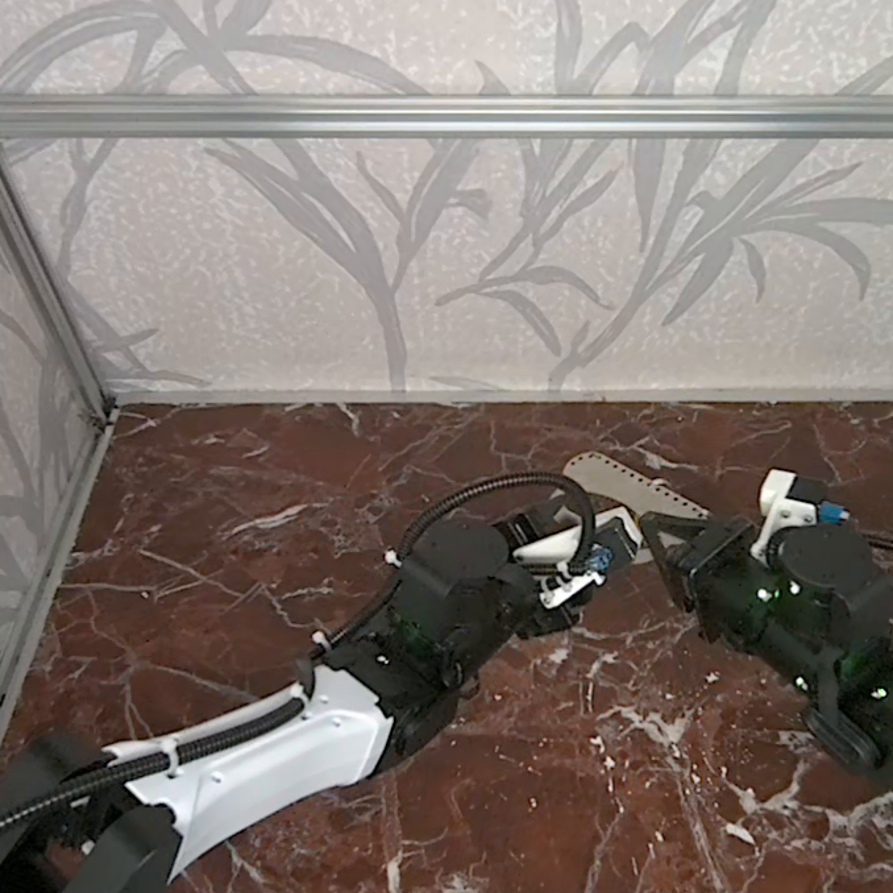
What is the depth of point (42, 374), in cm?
115.5
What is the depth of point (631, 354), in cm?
123.7
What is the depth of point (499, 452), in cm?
118.6
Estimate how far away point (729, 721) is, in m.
0.961
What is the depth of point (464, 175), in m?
1.042
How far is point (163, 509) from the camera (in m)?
1.134
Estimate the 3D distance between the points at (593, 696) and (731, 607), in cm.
30.3
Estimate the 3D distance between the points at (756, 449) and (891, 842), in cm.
48.5
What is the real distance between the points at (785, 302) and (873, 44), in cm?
32.1
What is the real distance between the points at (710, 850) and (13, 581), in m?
0.808
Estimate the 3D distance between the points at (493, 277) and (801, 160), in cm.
36.4
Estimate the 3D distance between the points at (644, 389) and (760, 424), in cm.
15.8
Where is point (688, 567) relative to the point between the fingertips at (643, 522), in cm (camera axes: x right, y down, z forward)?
1.9, 2.9, -10.3
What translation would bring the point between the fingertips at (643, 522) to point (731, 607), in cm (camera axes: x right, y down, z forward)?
5.2, 5.9, -9.8
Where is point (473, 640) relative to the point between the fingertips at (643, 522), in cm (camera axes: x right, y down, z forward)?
-13.7, 8.0, -11.7
